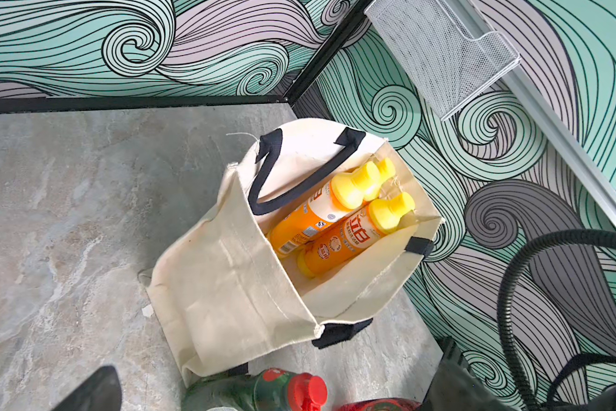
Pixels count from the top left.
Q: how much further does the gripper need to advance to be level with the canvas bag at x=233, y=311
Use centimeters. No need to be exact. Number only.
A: 16
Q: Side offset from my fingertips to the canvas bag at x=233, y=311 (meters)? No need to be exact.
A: left 0.04
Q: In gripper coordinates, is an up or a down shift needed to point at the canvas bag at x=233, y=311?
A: down
